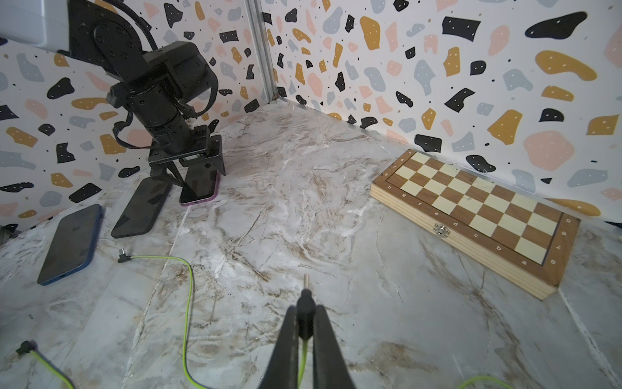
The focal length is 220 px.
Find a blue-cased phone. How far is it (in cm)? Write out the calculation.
Position in the image: (70, 242)
Edge pixels: (61, 278), (89, 206)
Size in pixels = sqrt((89 - 61)^2 + (278 - 206)^2) = 77 px
Real size: about 14.6 cm
Depth = focal length * real size / size in pixels = 220 * 14.6 / 77 = 41.7 cm
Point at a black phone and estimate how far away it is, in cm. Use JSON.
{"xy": [141, 208], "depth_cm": 42.5}
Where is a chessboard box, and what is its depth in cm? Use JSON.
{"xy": [471, 215], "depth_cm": 30.6}
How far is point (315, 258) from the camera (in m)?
0.322
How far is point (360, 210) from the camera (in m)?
0.371
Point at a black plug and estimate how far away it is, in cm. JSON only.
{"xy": [305, 301], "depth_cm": 9.2}
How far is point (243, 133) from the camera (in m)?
0.592
